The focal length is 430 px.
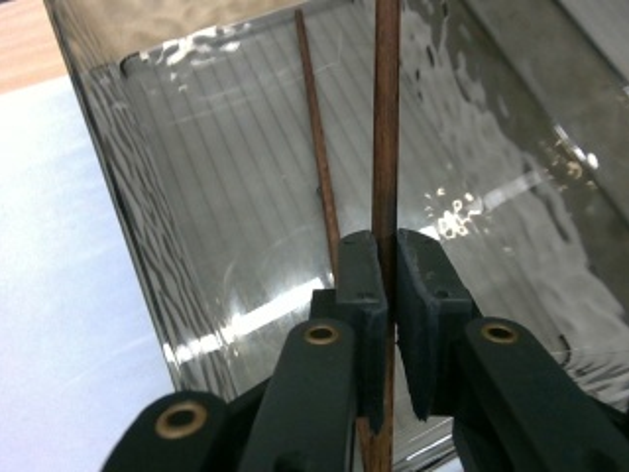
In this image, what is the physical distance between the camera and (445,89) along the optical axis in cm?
20.8

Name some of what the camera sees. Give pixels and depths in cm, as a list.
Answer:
- bin [523, 227]: 19.0 cm

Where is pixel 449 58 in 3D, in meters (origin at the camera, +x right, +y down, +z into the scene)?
(0.063, -0.083, 0.194)

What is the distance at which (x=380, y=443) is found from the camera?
94mm

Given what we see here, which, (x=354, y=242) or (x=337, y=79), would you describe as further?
(x=337, y=79)

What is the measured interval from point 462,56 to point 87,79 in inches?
6.10

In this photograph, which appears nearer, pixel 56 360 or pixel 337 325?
pixel 337 325

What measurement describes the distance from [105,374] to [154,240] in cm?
7.8

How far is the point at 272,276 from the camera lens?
208mm

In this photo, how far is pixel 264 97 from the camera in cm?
24.4

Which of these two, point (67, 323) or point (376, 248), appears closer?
point (376, 248)

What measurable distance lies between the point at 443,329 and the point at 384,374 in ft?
0.045

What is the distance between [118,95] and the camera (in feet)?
0.725

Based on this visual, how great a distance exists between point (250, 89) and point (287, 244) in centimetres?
9.6

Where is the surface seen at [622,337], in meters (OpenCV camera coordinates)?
(0.121, 0.040, 0.157)

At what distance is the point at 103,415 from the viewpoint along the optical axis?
19.1 cm

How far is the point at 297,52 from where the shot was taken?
254mm

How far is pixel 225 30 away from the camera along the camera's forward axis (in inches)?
10.30
